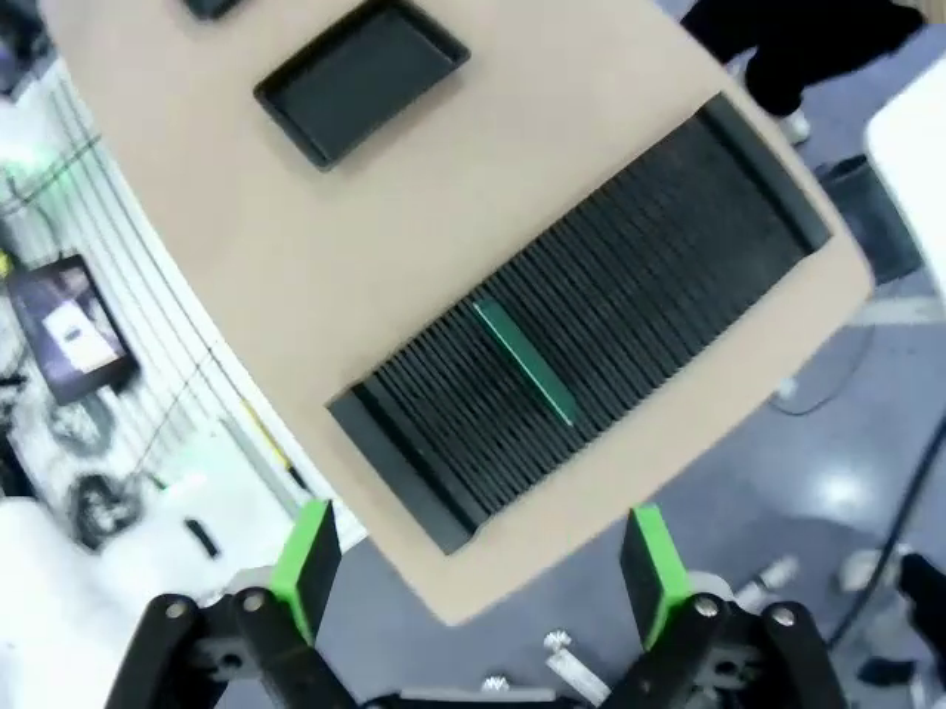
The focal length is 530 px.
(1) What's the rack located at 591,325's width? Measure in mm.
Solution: 175 millimeters
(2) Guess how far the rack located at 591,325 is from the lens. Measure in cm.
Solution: 46.7 centimeters
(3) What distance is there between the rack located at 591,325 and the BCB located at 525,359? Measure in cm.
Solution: 7.2 centimeters
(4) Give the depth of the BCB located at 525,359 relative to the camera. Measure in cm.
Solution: 44.7 centimeters
